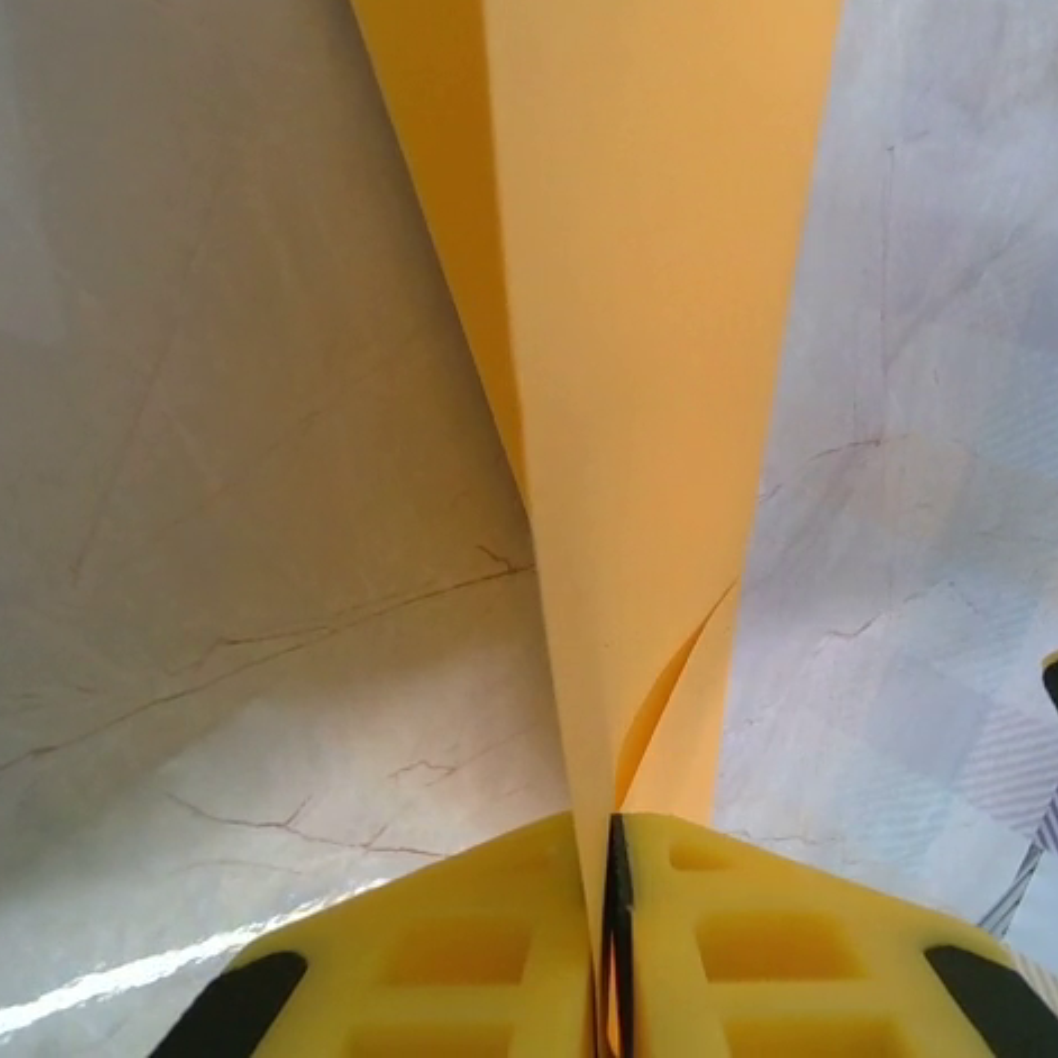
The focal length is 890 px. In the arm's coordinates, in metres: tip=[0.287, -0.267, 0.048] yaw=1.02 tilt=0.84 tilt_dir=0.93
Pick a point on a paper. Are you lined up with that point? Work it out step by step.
Paper: at (643, 142)
Going straight down, the gripper lands at: (426, 720)
Gap right in the picture ≈ 0.041 m
Gap up in the picture ≈ 0.064 m
Picture right, in the arm's axes = (cos(yaw), sin(yaw)) = (cos(1.02), sin(1.02)) = (0.523, 0.852)
Picture up, in the arm's axes = (-sin(yaw), cos(yaw)) = (-0.852, 0.523)
Move = gap right × picture right + gap up × picture up = 0.041 × (0.523, 0.852) + 0.064 × (-0.852, 0.523) = (-0.033, 0.068) m
New position = tip + move = (0.287, -0.267) + (-0.033, 0.068) = (0.254, -0.199) m
Length of the move = √((-0.033)² + 0.068²) = 0.076 m
Lined up (within 0.02 m)? 0.076 ≥ 0.02, so no
